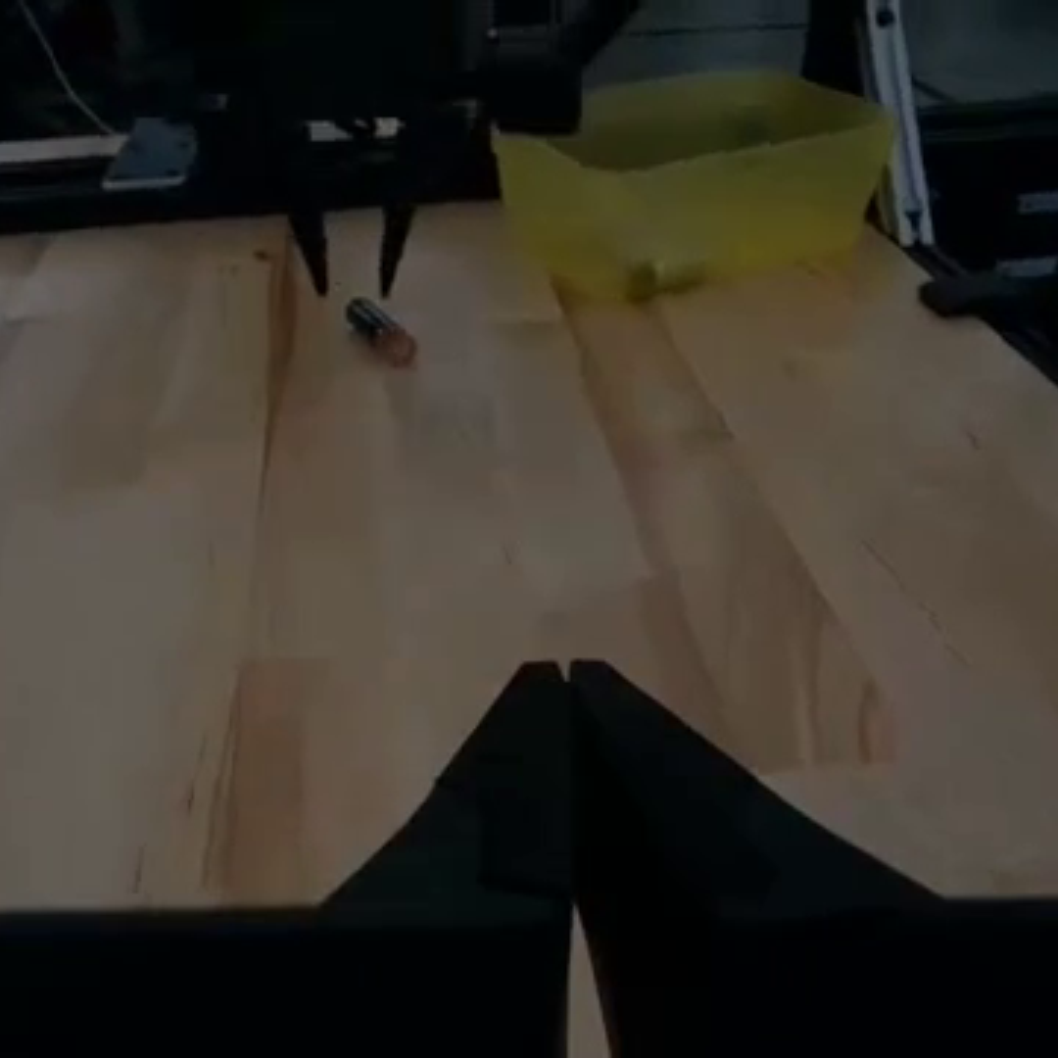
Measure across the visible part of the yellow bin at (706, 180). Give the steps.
Real size: about 19.3 cm
Edges: (512, 220), (892, 131)
Apparent size = sqrt((892 - 512)^2 + (220 - 131)^2) = 390 px
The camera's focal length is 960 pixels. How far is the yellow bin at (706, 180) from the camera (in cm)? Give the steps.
Depth = focal length * real size / apparent size = 960 * 19.3 / 390 = 47.5 cm
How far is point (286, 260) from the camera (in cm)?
51.4
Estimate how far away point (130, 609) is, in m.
0.307
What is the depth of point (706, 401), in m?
0.395
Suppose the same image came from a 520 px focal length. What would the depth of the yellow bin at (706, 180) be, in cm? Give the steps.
Depth = focal length * real size / apparent size = 520 * 19.3 / 390 = 25.7 cm
